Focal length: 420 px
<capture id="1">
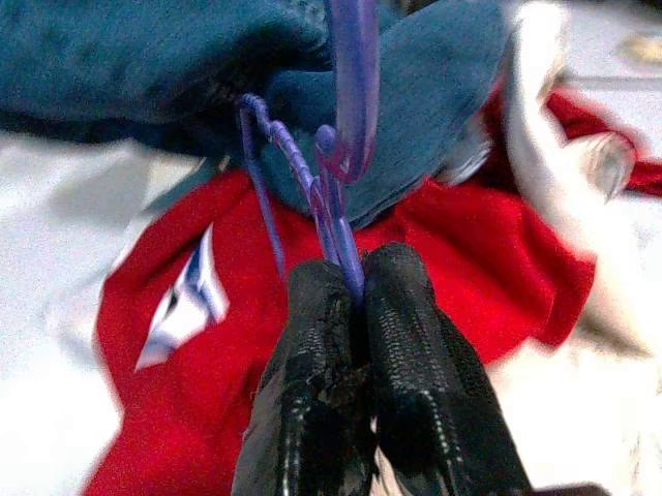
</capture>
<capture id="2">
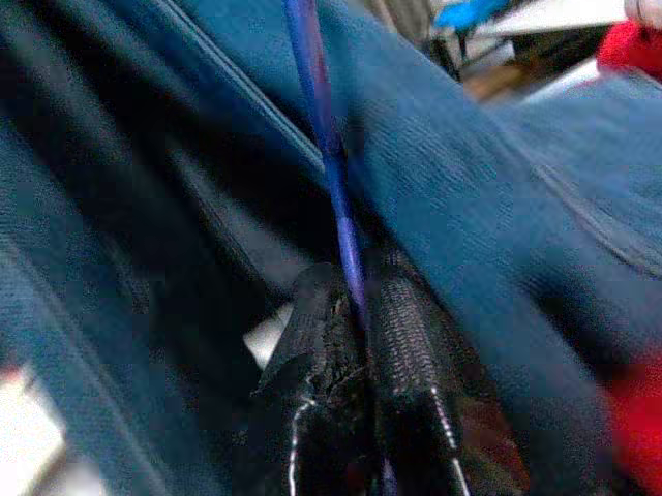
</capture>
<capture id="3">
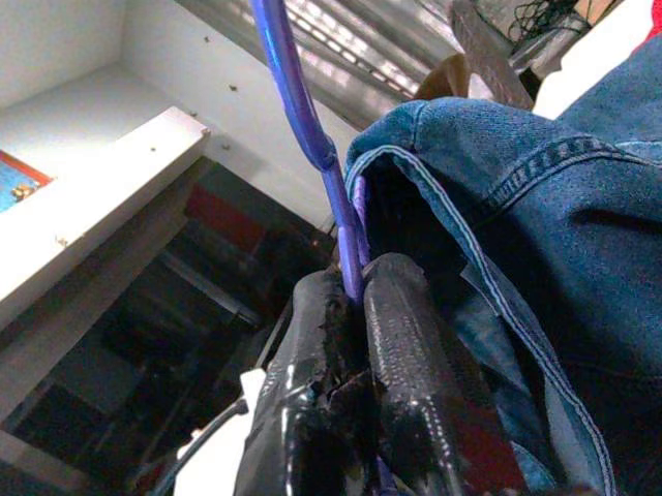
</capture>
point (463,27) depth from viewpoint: 107.2 cm
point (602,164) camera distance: 13.0 cm
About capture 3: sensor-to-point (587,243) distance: 13.2 cm
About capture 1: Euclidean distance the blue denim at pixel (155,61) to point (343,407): 16.1 cm
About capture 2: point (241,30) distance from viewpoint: 9.5 cm
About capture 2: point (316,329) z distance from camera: 6.7 cm
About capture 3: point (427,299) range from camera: 7.6 cm
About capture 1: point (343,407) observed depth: 6.1 cm
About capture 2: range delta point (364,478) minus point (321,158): -3.1 cm
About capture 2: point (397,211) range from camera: 8.8 cm
